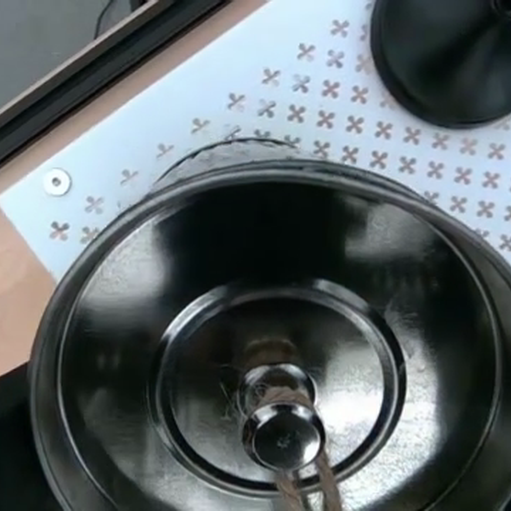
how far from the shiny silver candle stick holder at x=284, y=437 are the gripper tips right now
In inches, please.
1.8
